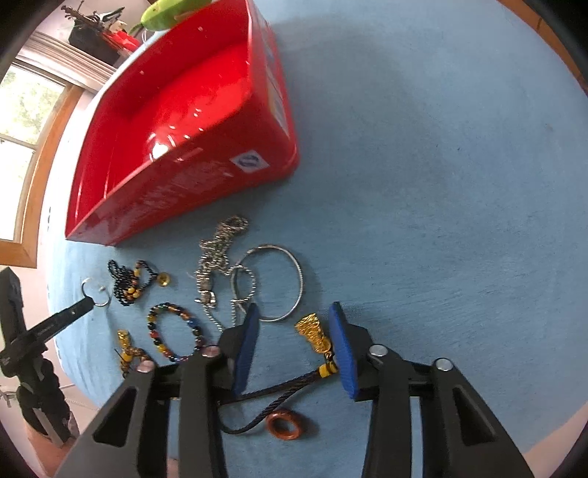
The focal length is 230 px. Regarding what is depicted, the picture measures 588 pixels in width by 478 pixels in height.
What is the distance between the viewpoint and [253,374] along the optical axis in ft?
0.46

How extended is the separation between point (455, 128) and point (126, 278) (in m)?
0.31

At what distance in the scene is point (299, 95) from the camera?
144mm

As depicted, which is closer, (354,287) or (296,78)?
(354,287)

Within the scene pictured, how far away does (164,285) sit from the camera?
0.17 metres

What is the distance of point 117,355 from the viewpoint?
0.20m

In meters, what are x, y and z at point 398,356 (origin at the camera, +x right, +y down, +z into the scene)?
(0.039, 0.039, 0.071)

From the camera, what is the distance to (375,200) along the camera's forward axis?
4.87 inches

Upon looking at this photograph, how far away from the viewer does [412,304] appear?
113 millimetres

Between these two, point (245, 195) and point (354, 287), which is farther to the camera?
point (245, 195)

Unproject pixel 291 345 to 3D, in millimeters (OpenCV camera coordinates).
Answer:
(-2, 59, 133)

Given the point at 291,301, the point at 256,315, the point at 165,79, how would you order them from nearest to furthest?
the point at 256,315, the point at 291,301, the point at 165,79

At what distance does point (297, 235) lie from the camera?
0.449ft

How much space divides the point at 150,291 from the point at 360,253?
0.599 ft

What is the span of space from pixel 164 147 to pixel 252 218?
0.458 feet

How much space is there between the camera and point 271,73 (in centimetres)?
11.0

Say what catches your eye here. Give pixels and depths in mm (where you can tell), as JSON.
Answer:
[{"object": "silver chain", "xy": [217, 254]}, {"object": "large silver hoop", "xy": [290, 283]}, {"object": "orange ring", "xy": [287, 428]}, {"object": "dark cord", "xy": [279, 390]}, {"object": "red tray", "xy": [176, 173], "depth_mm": 107}, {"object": "gold charm", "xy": [314, 331], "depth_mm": 127}]

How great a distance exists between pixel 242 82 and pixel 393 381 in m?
0.24
